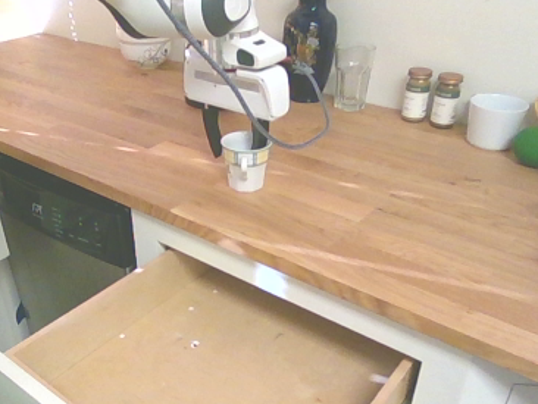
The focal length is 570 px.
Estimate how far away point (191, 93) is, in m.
0.96
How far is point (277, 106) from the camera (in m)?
0.84
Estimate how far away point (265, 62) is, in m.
0.81
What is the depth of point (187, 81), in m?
0.95
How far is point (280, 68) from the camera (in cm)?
83.8
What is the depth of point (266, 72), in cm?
82.2
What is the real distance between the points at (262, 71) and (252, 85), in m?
0.04
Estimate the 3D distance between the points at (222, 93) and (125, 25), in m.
0.19
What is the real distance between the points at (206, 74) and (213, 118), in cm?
7.5
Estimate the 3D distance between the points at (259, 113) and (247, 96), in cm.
3.2
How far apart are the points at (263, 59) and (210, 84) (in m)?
0.13
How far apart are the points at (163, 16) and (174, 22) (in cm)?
1.6
